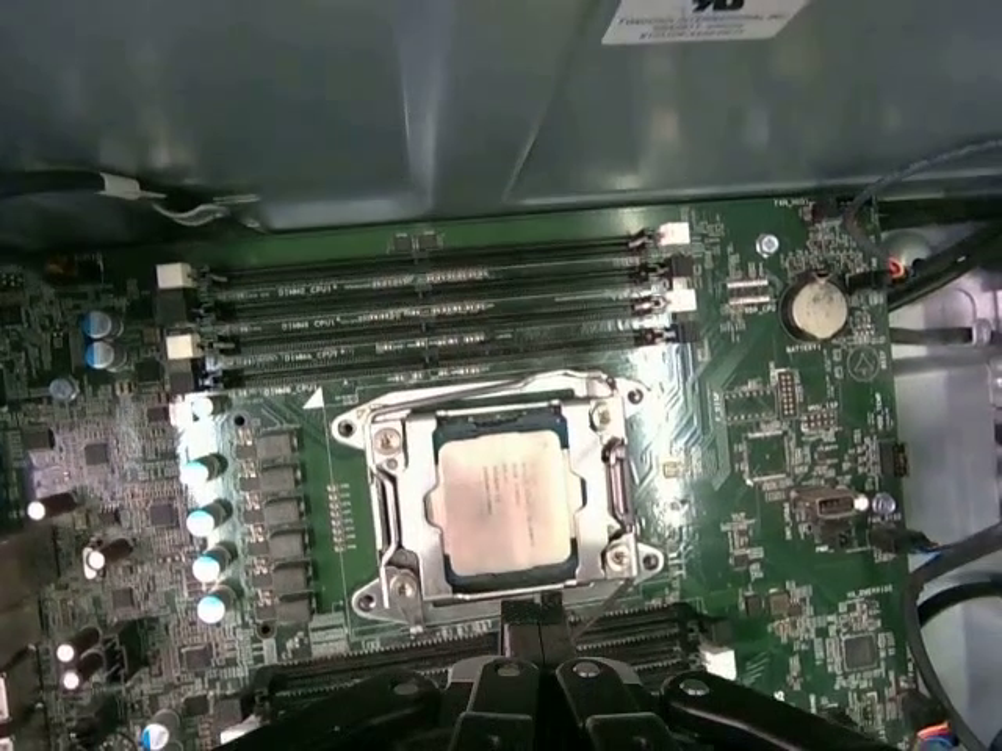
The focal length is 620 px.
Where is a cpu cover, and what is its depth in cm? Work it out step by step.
Pixel: (404, 504)
Edges: (372, 516), (632, 481)
Size in the image = sqrt((632 - 372)^2 + (516 - 481)^2) = 262 px
True size: about 8.3 cm
Depth = focal length * true size / size in the image = 620 * 8.3 / 262 = 19.6 cm
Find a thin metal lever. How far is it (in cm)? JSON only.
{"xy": [612, 477], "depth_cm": 20.0}
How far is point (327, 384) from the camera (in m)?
0.195
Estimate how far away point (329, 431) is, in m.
0.195
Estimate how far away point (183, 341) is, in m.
0.171
